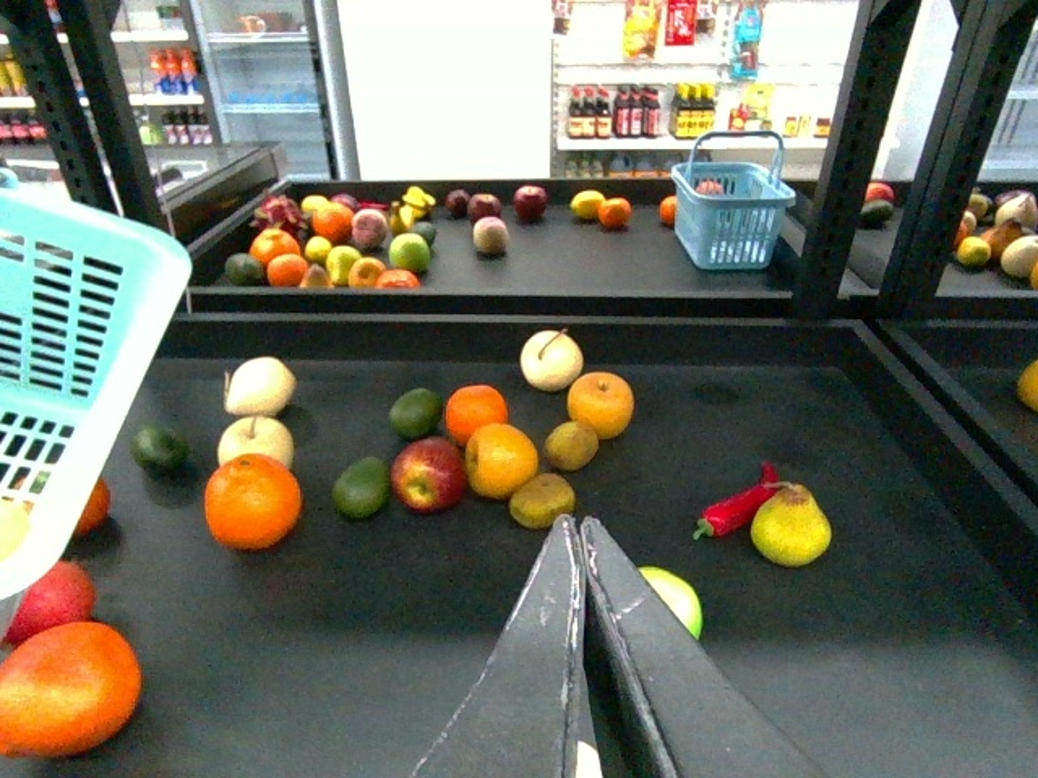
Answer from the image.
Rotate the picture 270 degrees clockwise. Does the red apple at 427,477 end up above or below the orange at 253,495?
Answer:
Above.
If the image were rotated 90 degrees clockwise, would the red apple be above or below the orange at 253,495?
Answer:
Below.
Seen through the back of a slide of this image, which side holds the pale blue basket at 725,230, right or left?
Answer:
Left.
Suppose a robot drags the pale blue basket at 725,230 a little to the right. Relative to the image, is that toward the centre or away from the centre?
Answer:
Away from the centre.
